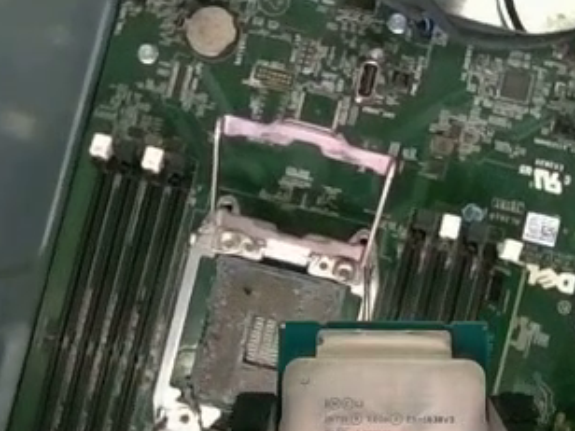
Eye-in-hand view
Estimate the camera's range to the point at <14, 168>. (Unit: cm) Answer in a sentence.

The camera sees the point at <14, 168> at a depth of 25.5 cm.

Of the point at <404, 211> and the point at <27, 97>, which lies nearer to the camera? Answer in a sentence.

Between the point at <404, 211> and the point at <27, 97>, the one more in the foreground is the point at <27, 97>.

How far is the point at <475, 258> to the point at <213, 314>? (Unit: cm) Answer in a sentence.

The segment joining the point at <475, 258> and the point at <213, 314> has a length of 10.3 cm.

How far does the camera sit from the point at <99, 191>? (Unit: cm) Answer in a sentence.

The picture puts the point at <99, 191> at a depth of 29.7 cm.

